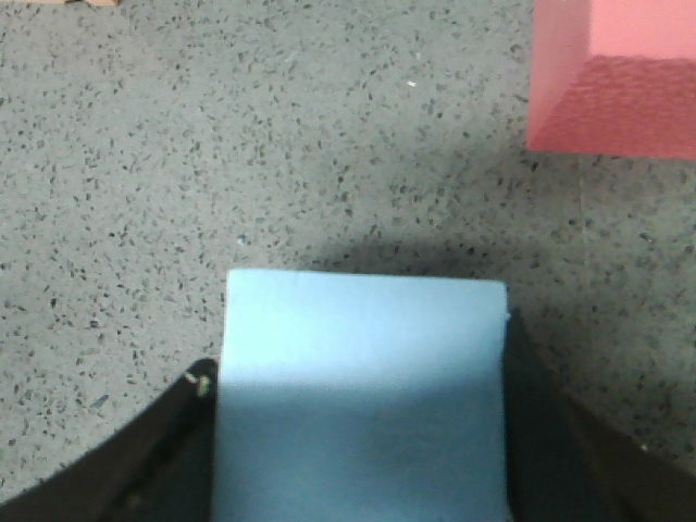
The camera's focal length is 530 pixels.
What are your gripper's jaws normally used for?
They are used for grasping and holding objects.
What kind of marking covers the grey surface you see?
Small dark speckles
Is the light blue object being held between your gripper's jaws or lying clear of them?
It is between the gripper's jaws.
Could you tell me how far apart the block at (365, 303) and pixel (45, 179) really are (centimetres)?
14.0
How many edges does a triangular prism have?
A triangular prism has nine edges.
